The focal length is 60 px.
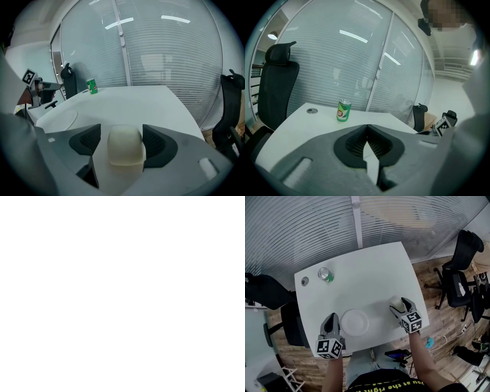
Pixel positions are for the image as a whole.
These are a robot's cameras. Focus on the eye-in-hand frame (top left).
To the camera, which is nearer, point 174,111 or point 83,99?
point 174,111

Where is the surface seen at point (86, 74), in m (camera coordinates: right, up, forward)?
(-0.441, 0.284, 0.616)

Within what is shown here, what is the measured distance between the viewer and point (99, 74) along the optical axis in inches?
22.02

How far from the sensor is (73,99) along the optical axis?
0.401m

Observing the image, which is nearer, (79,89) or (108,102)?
(108,102)

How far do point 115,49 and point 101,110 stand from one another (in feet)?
1.585

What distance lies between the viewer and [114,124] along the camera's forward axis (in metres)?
0.146

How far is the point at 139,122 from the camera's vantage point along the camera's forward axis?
13.9 cm

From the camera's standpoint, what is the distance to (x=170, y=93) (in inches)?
9.59

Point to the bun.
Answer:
(124, 147)

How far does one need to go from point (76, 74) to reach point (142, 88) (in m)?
0.902

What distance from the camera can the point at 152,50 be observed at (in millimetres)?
320

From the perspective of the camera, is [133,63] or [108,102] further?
[133,63]

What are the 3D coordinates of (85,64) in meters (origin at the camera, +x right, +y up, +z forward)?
(-0.434, 0.387, 0.554)

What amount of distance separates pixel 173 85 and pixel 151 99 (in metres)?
0.341

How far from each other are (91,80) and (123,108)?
0.321 meters

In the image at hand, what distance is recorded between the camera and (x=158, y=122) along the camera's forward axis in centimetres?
12.7

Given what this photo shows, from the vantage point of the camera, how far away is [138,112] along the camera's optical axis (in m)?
0.176
